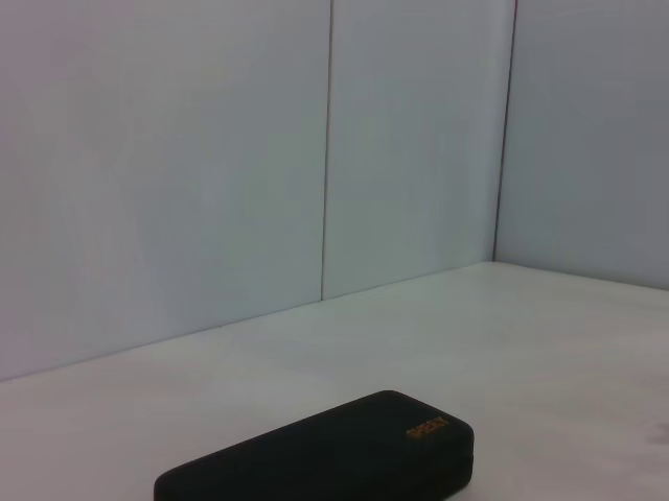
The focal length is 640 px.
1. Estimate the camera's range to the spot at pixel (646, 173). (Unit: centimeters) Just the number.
84.4
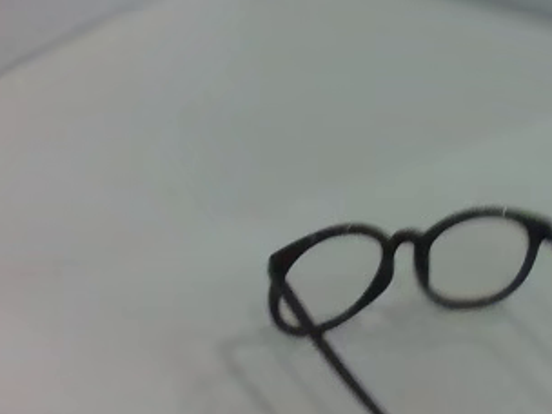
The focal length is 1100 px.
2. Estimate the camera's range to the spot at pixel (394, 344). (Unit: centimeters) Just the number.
50.1
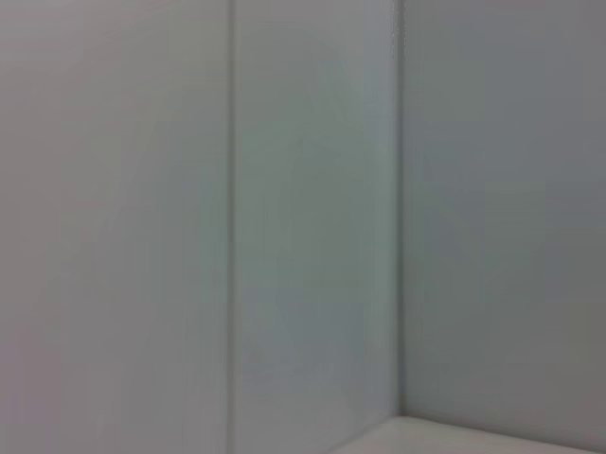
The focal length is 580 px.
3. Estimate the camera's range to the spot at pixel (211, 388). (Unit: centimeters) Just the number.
51.5
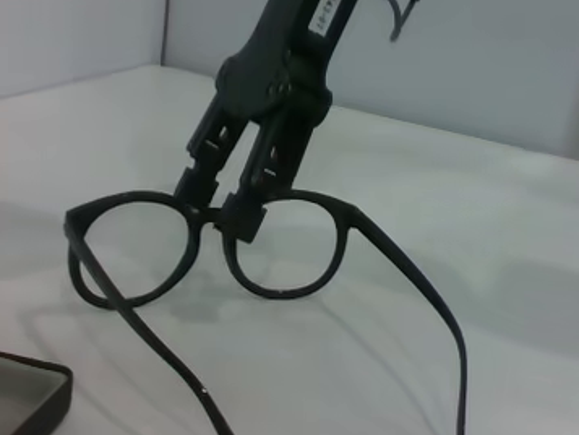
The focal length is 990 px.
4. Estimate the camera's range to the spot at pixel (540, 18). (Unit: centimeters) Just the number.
85.1
